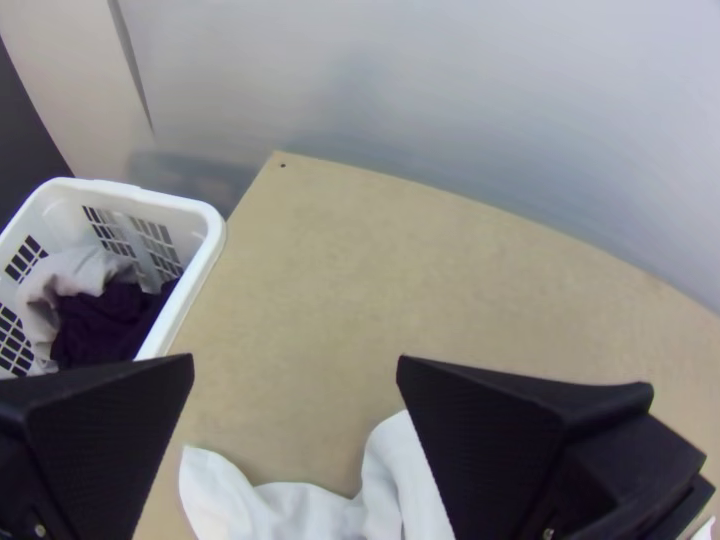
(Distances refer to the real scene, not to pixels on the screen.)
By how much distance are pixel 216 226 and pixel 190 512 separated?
10.97 inches

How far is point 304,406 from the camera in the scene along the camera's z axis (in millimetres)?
264

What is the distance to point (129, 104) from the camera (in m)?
0.565

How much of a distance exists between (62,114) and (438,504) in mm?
1155

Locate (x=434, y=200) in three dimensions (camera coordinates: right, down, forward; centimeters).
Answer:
(9.2, -8.3, 40.7)

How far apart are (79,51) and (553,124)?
0.914 m

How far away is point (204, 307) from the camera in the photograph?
0.992 feet

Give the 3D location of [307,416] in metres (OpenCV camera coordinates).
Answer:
(-0.039, 0.119, 0.259)

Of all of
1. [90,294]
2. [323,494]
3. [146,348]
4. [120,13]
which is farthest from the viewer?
[120,13]

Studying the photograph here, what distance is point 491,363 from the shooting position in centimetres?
30.0

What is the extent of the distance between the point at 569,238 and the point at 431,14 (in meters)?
0.330

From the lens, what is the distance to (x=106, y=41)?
0.430m

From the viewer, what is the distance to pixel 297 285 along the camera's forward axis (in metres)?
0.325

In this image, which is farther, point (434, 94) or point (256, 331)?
point (434, 94)

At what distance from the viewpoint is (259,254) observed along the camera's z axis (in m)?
0.342

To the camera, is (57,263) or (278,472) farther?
(57,263)

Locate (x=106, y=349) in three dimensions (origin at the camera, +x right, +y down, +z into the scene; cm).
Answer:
(-26.3, 8.5, 28.5)

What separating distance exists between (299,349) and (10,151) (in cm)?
108.8

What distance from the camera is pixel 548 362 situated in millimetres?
305

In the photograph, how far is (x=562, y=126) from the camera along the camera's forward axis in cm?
39.8

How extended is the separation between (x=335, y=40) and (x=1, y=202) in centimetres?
105.3

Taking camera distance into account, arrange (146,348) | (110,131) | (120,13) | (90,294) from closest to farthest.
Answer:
(146,348) → (90,294) → (120,13) → (110,131)
